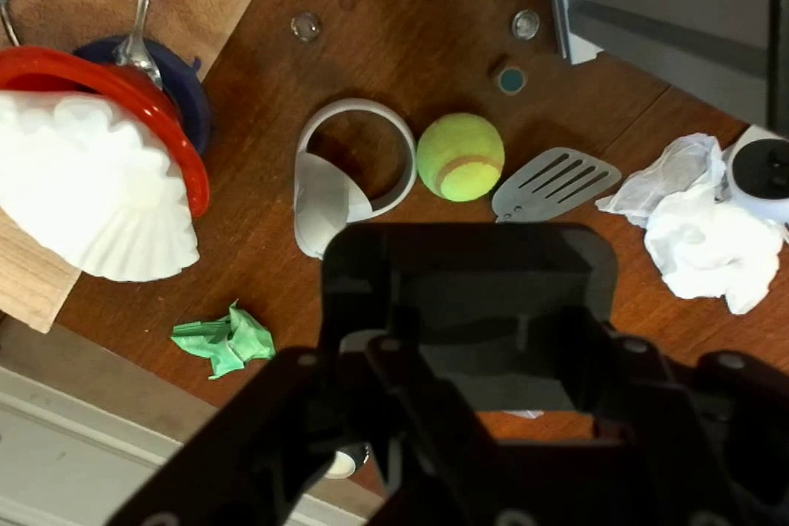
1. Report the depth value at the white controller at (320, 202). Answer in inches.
The white controller at (320, 202) sits about 14.2in away.
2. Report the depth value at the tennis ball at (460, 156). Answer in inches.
The tennis ball at (460, 156) sits about 14.3in away.
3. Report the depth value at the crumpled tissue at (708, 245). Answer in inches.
The crumpled tissue at (708, 245) sits about 17.0in away.
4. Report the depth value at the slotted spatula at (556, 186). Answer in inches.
The slotted spatula at (556, 186) sits about 16.5in away.
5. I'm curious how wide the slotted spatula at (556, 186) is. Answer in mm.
It measures about 90mm.
